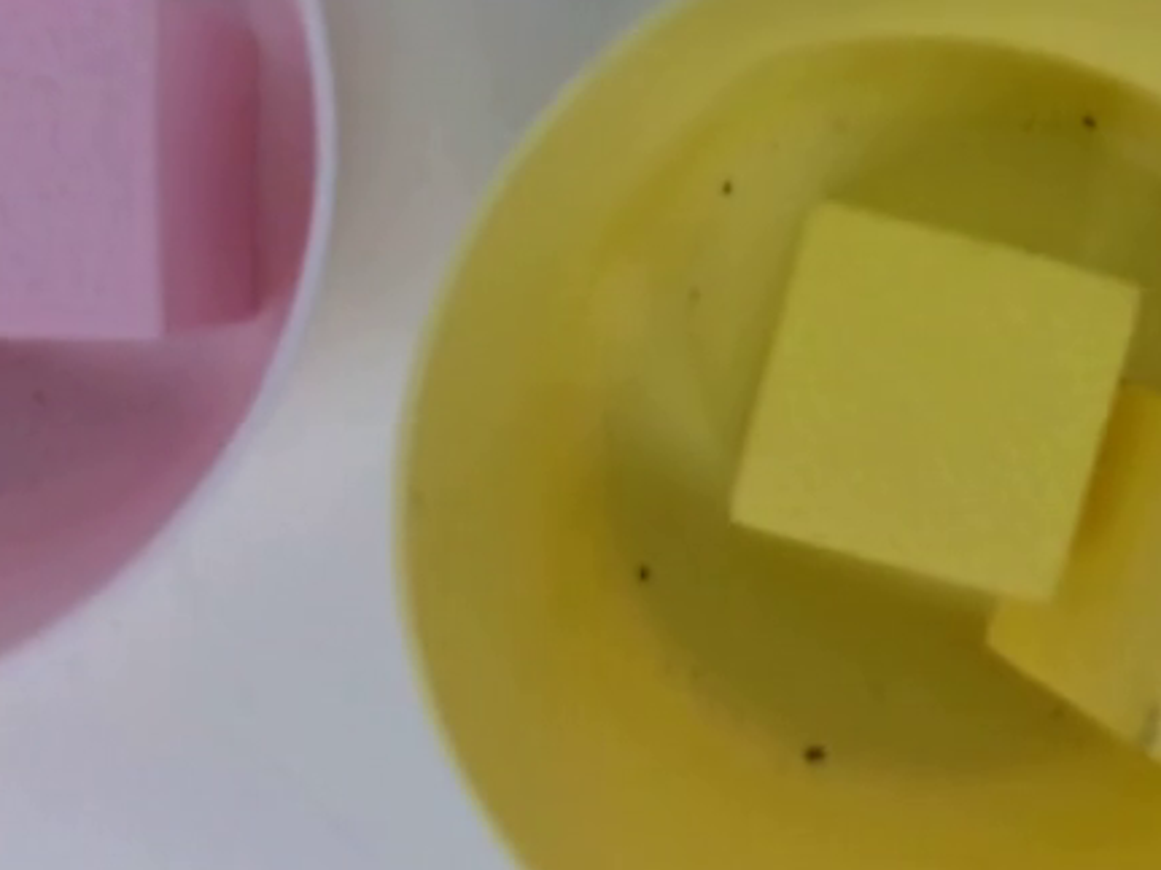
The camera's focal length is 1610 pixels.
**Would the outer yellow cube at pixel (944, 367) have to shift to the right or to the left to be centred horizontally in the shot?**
left

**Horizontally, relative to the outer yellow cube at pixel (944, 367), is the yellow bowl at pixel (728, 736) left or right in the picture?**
left

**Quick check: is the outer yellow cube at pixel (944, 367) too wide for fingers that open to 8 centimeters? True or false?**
false

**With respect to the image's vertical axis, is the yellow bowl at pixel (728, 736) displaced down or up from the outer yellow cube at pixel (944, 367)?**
down

